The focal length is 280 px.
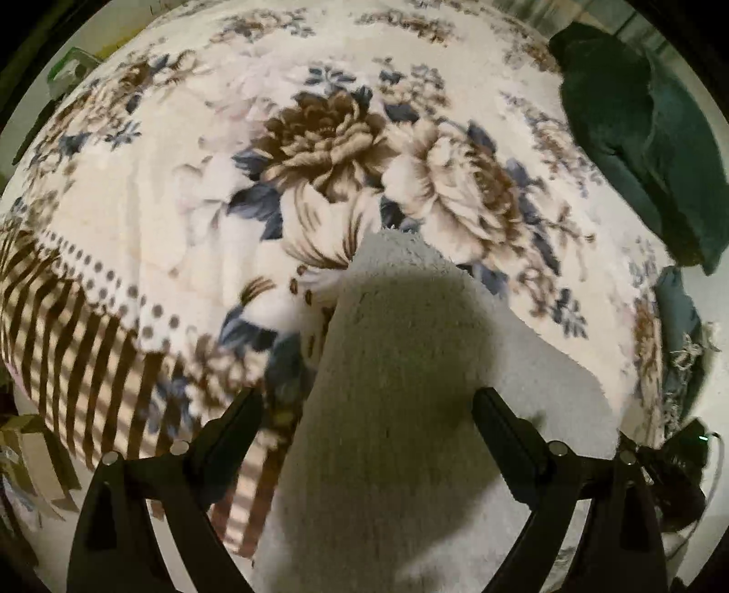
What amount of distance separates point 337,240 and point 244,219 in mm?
82

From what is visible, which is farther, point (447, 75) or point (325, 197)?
point (447, 75)

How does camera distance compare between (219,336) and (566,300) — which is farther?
(566,300)

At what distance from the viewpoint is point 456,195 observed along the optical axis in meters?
0.26

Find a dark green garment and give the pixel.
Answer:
(647, 137)

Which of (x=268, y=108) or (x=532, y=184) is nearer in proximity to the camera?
(x=268, y=108)

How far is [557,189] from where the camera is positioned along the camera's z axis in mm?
308

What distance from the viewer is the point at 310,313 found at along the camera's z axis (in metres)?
0.21

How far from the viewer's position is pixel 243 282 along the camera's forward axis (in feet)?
0.65

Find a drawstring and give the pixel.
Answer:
(686, 353)

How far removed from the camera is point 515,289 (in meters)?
0.25

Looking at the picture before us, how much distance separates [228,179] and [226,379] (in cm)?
17.4

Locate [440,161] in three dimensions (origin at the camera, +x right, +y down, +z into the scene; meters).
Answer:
(0.076, -0.155, 0.268)

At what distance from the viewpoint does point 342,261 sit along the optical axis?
0.22 m

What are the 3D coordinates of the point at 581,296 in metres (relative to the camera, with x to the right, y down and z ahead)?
(0.257, -0.008, 0.267)

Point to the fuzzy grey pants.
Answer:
(410,388)

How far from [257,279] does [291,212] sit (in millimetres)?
64

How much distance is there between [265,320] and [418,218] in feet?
0.53

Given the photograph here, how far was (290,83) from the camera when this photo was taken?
25.1 centimetres

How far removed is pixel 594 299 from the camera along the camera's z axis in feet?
0.89
